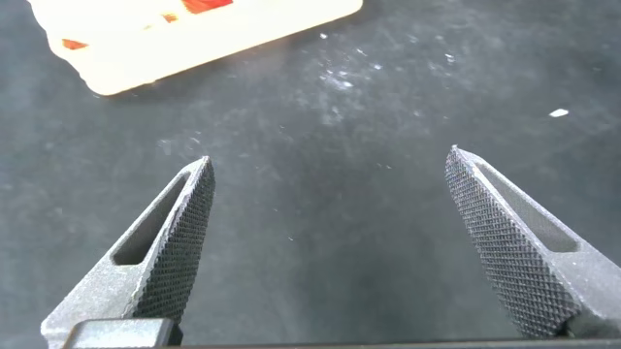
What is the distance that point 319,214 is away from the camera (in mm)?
343

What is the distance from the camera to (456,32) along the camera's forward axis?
17.50 inches

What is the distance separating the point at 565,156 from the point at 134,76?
0.537m

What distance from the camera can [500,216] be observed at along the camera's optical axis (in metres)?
0.090

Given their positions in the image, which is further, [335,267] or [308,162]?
[308,162]

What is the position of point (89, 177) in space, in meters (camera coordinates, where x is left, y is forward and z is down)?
(0.249, 0.360, 0.005)

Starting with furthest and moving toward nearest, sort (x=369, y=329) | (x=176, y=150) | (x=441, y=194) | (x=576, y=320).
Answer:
(x=176, y=150) > (x=441, y=194) > (x=369, y=329) > (x=576, y=320)

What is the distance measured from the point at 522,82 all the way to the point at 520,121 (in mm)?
63

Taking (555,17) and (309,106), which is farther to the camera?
(555,17)

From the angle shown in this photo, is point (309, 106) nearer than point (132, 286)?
No

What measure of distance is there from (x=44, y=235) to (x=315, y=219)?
0.294m

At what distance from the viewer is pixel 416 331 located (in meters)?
0.299

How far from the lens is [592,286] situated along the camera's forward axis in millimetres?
67

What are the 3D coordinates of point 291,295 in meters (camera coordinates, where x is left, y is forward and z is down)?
(0.013, 0.311, 0.122)

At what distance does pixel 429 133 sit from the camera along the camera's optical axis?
38.1cm

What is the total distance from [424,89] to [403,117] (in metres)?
0.054

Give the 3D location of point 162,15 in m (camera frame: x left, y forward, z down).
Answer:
(0.199, 0.436, -0.221)

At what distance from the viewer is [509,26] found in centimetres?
44.9

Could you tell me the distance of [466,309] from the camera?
30.6 cm

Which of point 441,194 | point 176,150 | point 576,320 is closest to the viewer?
point 576,320

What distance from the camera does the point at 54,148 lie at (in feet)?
1.230

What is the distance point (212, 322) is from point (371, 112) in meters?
0.294

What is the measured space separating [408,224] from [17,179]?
1.467ft
